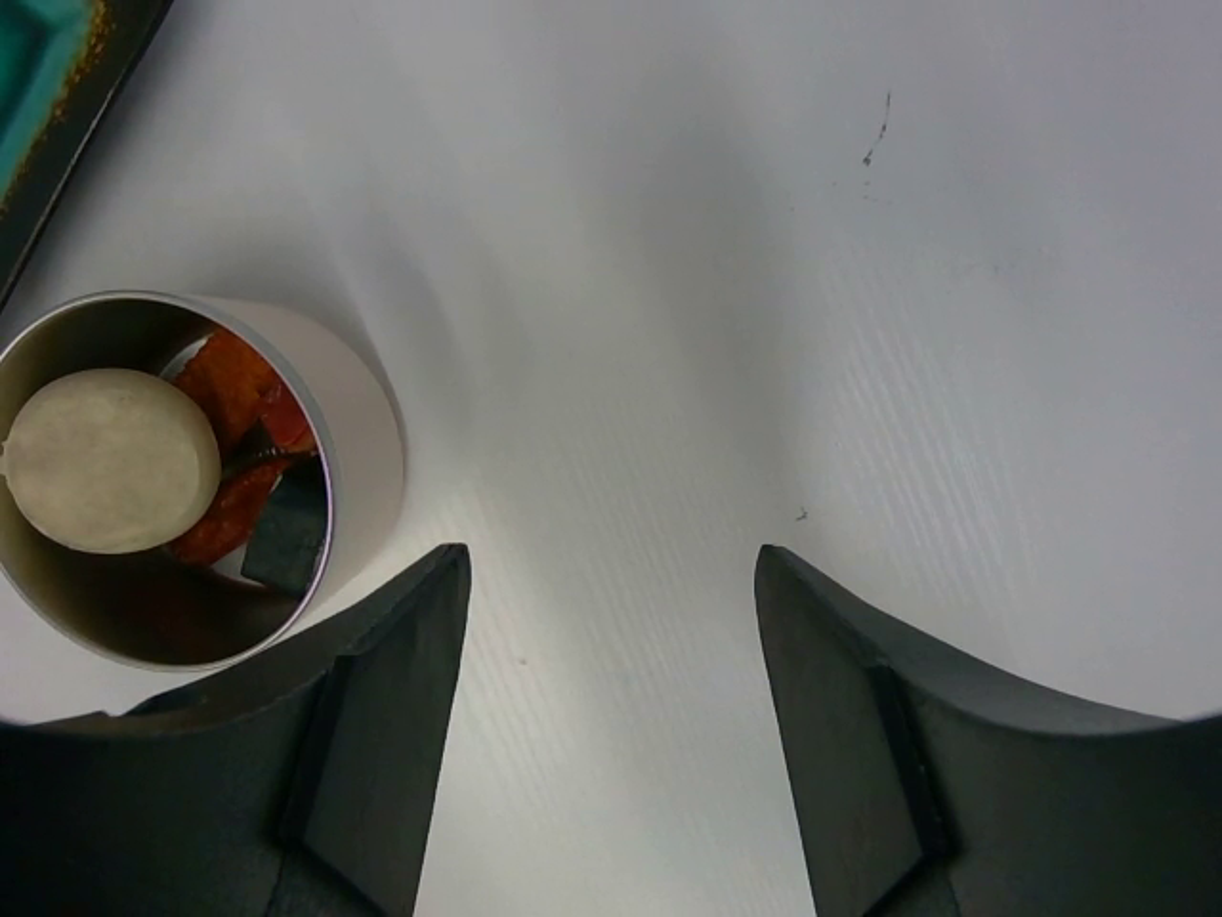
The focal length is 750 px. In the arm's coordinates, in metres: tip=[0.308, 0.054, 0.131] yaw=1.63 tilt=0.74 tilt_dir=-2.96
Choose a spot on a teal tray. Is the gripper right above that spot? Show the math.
Teal tray: pixel (69, 52)
Going straight down, the gripper lands at: (653, 473)
Error right in the picture ≈ -0.191 m
Error up in the picture ≈ 0.144 m
Picture right, in the arm's axes = (cos(yaw), sin(yaw)) = (cos(1.63), sin(1.63)) = (-0.059, 0.998)
Picture up, in the arm's axes = (-sin(yaw), cos(yaw)) = (-0.998, -0.059)
Move = error right · picture right + error up · picture up = -0.191 · (-0.059, 0.998) + 0.144 · (-0.998, -0.059) = (-0.132, -0.199) m
New position = tip + move = (0.308, 0.054) + (-0.132, -0.199) = (0.176, -0.145) m
Distance to move = √((-0.132)² + (-0.199)²) = 0.239 m
Lined up (within 0.02 m)? 0.239 ≥ 0.02, so no
